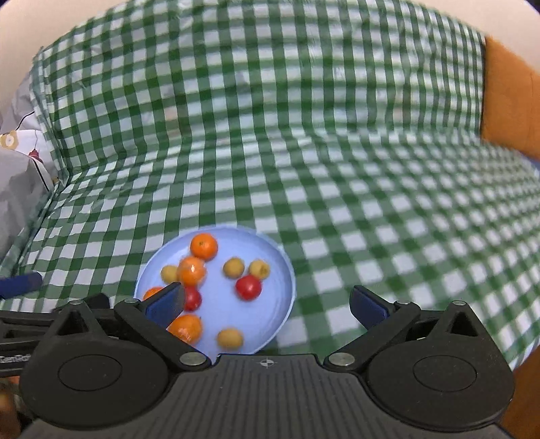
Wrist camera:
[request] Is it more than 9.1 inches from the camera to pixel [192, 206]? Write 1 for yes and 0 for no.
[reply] 1
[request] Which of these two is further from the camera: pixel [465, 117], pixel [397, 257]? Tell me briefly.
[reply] Pixel [465, 117], I'd say.
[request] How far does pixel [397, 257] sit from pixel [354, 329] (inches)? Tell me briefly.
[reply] About 5.1 inches.
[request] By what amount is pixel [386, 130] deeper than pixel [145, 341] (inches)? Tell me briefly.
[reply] Close to 20.6 inches.
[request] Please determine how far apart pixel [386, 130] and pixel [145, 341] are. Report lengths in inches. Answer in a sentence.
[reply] They're about 27.3 inches apart.
